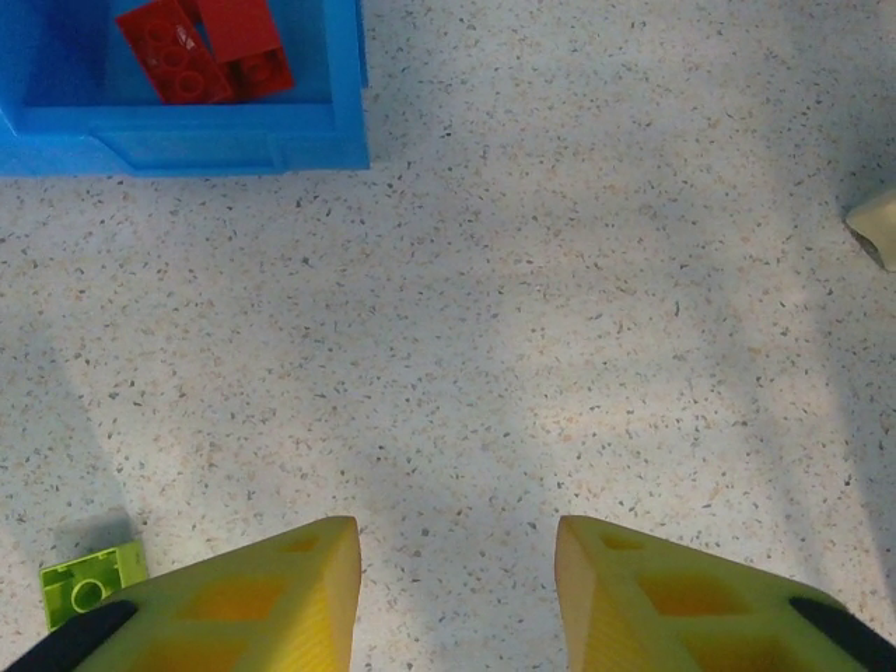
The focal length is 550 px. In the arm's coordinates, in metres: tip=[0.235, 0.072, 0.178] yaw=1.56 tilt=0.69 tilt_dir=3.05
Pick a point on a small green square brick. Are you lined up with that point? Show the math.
Small green square brick: pixel (79, 584)
Where the gripper would land if lowered vertically: (432, 498)
Gap right in the image ~ -0.146 m
Gap up in the image ~ -0.032 m
Image right, in the arm's axes = (cos(yaw), sin(yaw)) = (cos(1.56), sin(1.56)) = (0.011, 1.000)
Image up, in the arm's axes = (-sin(yaw), cos(yaw)) = (-1.000, 0.011)
Move = gap right * image right + gap up * image up = -0.146 * (0.011, 1.000) + (-0.032) * (-1.000, 0.011) = (0.030, -0.146) m
Target = tip + move = (0.235, 0.072) + (0.030, -0.146) = (0.265, -0.074) m
Distance to move = sqrt(0.030**2 + (-0.146)**2) = 0.149 m
Lined up (within 0.02 m)? 0.149 >= 0.02, so no
